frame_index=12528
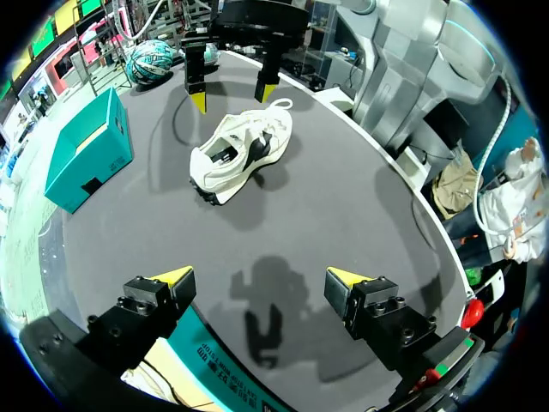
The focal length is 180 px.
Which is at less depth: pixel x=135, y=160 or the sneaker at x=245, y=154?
The sneaker at x=245, y=154.
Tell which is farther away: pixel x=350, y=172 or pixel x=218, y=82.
Pixel x=218, y=82.
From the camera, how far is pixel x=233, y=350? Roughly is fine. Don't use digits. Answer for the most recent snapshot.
Ten inches.
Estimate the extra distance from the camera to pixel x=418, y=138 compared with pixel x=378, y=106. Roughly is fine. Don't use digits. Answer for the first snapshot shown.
Six inches.
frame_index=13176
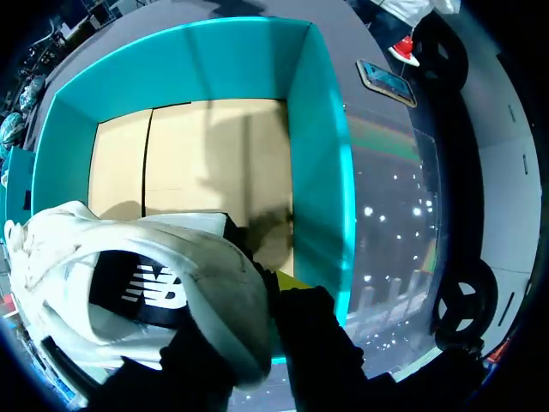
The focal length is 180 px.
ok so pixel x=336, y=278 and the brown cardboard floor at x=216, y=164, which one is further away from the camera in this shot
The brown cardboard floor at x=216, y=164.
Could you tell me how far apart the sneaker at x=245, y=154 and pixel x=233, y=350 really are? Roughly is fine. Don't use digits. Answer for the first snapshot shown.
Fourteen inches.
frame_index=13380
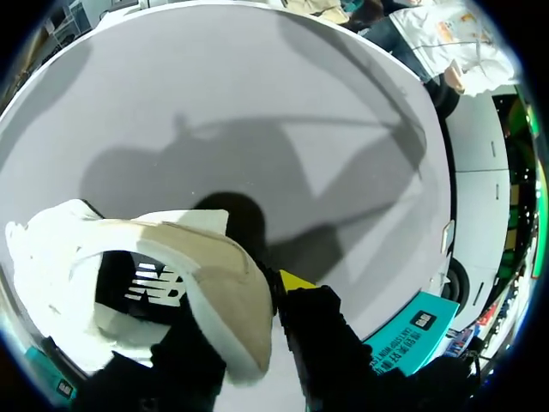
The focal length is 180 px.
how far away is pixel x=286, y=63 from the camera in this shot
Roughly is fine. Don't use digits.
Seven inches.
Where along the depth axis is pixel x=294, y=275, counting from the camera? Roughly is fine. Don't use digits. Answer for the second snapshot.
Nine inches.
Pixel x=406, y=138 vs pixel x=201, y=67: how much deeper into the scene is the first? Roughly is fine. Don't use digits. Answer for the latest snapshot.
Five inches.
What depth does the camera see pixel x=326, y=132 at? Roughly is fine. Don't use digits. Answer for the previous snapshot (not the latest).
Five inches.
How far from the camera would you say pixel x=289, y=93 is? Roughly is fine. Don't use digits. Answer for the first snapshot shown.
Twenty-two inches.
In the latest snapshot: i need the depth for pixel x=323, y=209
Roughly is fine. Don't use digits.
Eight inches.
